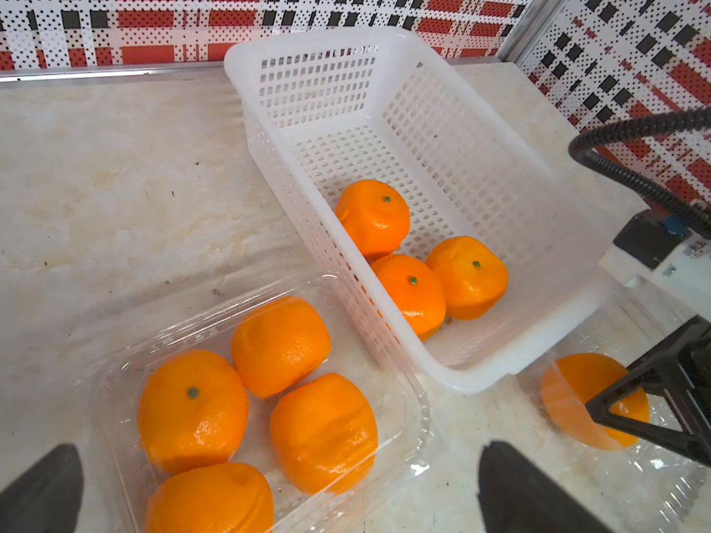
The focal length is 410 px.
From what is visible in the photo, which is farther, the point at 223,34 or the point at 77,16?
the point at 223,34

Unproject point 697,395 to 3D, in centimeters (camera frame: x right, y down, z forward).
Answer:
(21.6, 7.6, 32.0)

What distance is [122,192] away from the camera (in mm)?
358

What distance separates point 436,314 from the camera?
0.369m

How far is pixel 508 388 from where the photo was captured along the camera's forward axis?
0.432 metres

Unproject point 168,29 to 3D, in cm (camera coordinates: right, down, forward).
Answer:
(-23.9, -28.5, 47.0)

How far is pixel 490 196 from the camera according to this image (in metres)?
0.485

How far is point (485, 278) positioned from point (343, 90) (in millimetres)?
257

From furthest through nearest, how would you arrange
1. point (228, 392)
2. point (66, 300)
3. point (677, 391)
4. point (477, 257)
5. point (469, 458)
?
point (477, 257) > point (469, 458) > point (677, 391) > point (66, 300) > point (228, 392)

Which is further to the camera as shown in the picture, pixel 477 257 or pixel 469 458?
pixel 477 257

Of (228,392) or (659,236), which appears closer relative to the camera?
(228,392)

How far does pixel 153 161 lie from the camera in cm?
38.9

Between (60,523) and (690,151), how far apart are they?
2.755 ft

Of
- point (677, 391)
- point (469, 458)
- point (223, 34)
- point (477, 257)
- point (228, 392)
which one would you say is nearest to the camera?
point (228, 392)

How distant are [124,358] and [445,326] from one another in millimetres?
299

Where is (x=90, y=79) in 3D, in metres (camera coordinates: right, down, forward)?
(-0.309, -0.205, 0.416)

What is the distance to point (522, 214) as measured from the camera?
0.467 metres

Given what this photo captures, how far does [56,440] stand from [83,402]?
0.026 metres

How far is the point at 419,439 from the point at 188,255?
24.9 cm

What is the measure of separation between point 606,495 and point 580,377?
0.338 ft

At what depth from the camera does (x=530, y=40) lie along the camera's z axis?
2.642 feet

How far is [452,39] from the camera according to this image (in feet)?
2.431

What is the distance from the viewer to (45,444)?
0.250 metres
